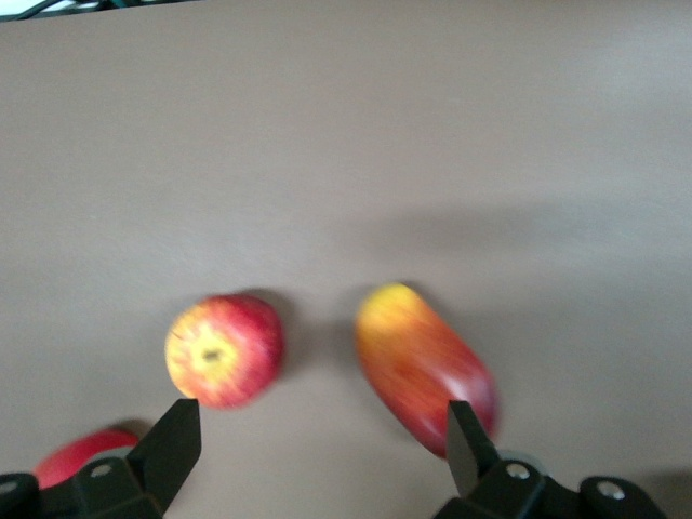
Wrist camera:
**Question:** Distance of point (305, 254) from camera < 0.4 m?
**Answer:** yep

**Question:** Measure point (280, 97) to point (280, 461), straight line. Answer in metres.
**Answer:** approx. 0.263 m

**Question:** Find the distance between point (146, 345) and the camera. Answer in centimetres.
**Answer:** approx. 30.8 cm

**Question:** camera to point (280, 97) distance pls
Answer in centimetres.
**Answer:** approx. 29.7 cm

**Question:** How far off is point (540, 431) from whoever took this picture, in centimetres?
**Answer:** approx. 29.9 cm

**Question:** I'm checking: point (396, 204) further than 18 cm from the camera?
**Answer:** yep

